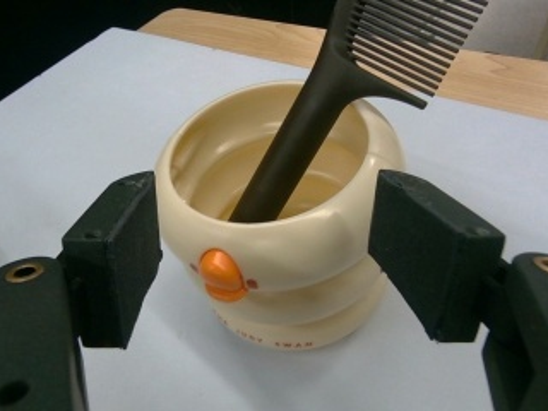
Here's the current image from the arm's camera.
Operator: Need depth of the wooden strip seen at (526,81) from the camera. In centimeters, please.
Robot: The depth is 32.5cm.
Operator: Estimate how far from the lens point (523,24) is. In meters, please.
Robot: I'd say 1.515m.
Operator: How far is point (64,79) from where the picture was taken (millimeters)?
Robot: Maybe 420mm.
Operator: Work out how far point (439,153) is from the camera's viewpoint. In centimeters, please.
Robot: It's 26.2cm away.
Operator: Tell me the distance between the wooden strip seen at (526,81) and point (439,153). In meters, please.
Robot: roughly 0.132m
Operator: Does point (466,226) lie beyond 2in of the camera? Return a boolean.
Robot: true
